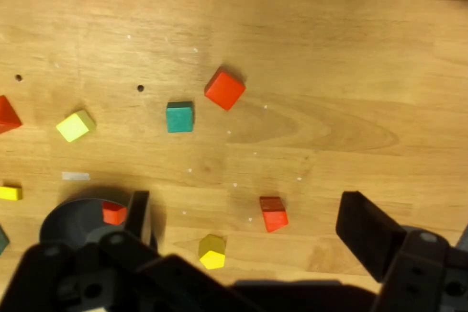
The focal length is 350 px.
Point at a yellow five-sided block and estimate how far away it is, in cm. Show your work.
Location: (78, 125)
Edges: (61, 133), (90, 118)
Apparent size = √((90 − 61)² + (133 − 118)²) = 33 px
Physical size ≈ 4.3 cm
Distance from the camera = focal length × physical size ÷ apparent size = 350 × 4.3 ÷ 33 = 45.6 cm
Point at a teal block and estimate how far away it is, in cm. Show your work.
Location: (180, 113)
Edges: (179, 101), (180, 132)
Apparent size = √((180 − 179)² + (132 − 101)²) = 31 px
Physical size ≈ 3.8 cm
Distance from the camera = focal length × physical size ÷ apparent size = 350 × 3.8 ÷ 31 = 42.9 cm
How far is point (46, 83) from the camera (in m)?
0.460
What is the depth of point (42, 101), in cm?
47.2
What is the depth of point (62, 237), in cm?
54.7
